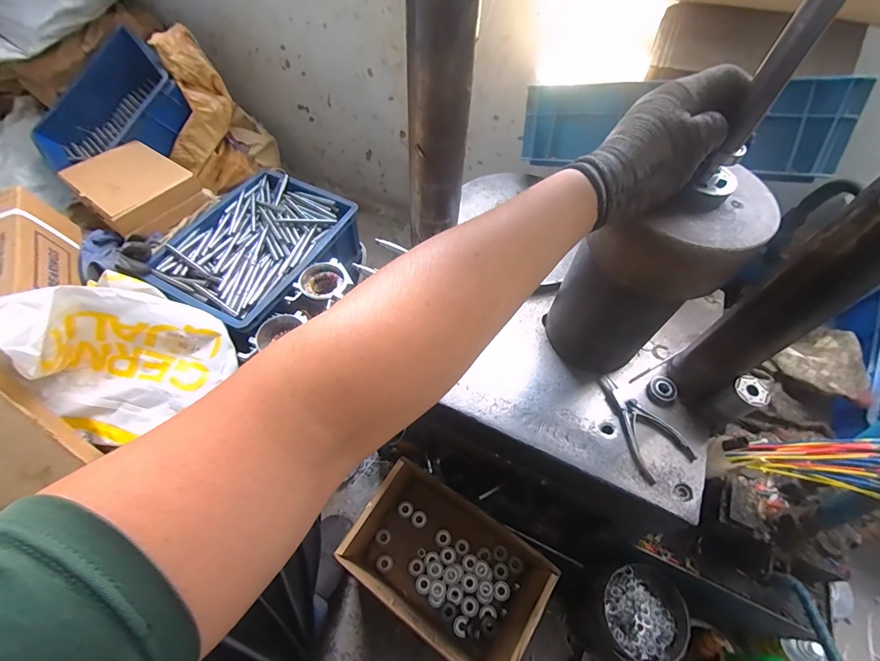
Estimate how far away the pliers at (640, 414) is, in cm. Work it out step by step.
Edge pixels: (597, 380), (656, 481)
Physical size across the view ≈ 14.8 cm
Size in the image = √((656 − 597)² + (481 − 380)²) = 117 px
Focal length ≈ 390 px
Distance from the camera = focal length × physical size ÷ size in the image = 390 × 14.8 ÷ 117 = 49.3 cm
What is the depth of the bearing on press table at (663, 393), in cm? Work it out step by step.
Edge pixels: (646, 391), (677, 391)
Physical size across the view ≈ 4.1 cm
Size in the image = 677 − 646 = 31 px
Distance from the camera = focal length × physical size ÷ size in the image = 390 × 4.1 ÷ 31 = 51.6 cm
